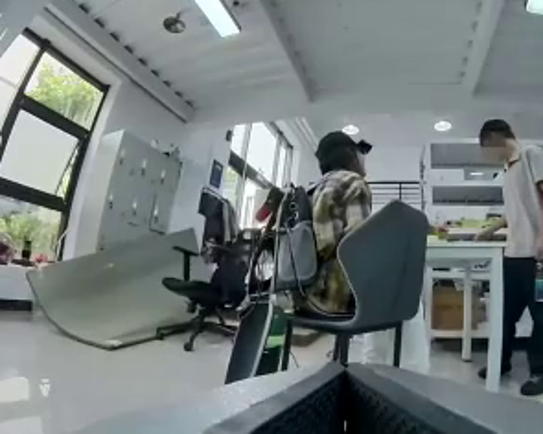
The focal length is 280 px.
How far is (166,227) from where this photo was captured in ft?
11.203

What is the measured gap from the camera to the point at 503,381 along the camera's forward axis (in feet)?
3.532

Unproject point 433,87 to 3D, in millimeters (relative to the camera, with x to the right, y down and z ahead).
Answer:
(1854, -1599, 2776)

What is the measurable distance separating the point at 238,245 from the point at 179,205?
1.334 meters

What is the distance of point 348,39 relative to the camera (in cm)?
248.8

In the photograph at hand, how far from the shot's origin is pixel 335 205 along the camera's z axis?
0.951m

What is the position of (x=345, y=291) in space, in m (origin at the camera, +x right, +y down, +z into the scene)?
(0.239, 0.251, 0.885)

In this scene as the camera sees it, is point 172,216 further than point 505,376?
Yes

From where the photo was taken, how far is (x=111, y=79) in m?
3.183

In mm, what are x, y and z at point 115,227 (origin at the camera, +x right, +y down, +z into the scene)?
(-1577, 93, 2759)

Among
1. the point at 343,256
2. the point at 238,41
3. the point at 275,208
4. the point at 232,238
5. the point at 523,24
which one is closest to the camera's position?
the point at 343,256

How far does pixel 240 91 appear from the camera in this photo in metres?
3.700

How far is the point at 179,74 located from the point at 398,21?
2.696 meters

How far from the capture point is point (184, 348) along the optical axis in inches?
73.11

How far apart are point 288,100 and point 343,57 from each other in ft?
3.220

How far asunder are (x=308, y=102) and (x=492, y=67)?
223.3 centimetres

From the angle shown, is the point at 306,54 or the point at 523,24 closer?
the point at 523,24

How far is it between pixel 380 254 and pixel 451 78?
3006 millimetres

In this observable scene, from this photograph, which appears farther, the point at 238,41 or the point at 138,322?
the point at 238,41

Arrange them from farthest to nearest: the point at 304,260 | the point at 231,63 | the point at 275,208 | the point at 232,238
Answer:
the point at 232,238, the point at 231,63, the point at 275,208, the point at 304,260

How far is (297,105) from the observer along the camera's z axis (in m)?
3.472

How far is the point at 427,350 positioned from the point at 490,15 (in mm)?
2597

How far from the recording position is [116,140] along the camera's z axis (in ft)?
9.309
